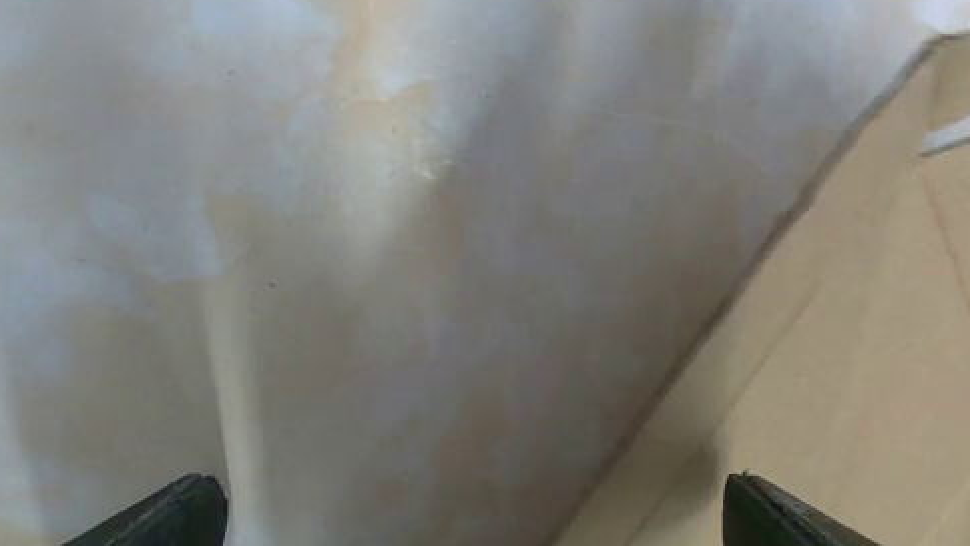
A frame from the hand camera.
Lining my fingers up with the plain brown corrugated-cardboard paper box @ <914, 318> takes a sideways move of 10.7 cm to the right.
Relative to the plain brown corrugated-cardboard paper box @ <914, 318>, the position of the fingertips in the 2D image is lower.
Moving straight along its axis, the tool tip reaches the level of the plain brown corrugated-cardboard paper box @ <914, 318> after 6.5 cm.
